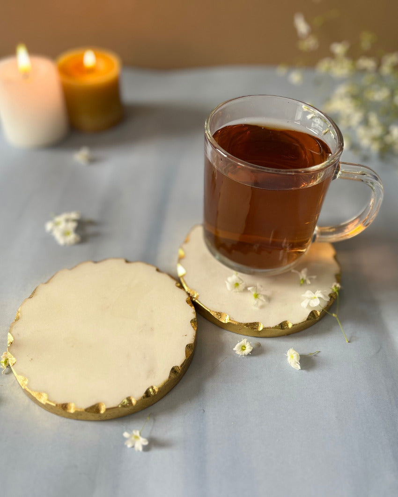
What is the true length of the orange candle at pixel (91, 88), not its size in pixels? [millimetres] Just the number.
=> 63
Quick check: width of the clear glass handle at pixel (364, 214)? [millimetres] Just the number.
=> 32
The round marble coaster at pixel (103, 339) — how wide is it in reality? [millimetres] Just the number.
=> 101
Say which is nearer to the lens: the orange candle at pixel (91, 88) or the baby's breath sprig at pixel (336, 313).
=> baby's breath sprig
